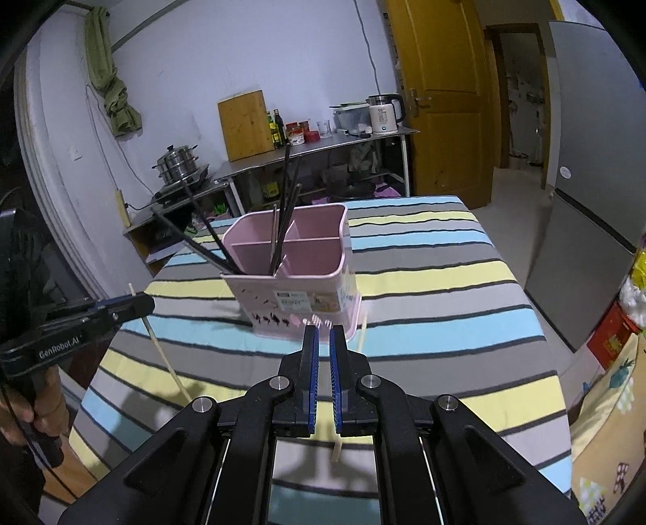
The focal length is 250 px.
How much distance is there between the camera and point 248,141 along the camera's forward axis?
1.41m

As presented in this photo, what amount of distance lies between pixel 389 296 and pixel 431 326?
0.257 ft

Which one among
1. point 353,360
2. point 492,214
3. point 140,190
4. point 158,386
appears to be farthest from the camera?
point 492,214

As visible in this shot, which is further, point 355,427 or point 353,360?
point 353,360

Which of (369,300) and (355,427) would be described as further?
(369,300)

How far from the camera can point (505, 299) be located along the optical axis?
0.868 feet

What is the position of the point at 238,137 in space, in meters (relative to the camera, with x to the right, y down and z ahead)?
(-0.536, -0.876, 1.386)

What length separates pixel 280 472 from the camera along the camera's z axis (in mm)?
184

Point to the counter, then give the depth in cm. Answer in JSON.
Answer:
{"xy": [316, 145], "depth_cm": 127.5}

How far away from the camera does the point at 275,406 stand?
0.227ft

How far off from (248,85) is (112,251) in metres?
1.31

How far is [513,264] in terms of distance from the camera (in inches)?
47.89

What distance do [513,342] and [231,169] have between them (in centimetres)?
141.0

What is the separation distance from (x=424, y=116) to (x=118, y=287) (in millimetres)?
2091

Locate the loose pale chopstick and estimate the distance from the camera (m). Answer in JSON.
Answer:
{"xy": [361, 335], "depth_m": 0.296}

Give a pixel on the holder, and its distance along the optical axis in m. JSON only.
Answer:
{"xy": [298, 282], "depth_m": 0.245}

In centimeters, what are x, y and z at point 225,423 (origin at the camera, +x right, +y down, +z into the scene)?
(-3.0, 4.7, 6.3)

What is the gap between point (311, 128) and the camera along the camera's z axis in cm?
148.8

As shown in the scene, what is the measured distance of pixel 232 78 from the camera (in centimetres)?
117.5

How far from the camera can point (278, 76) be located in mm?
1234
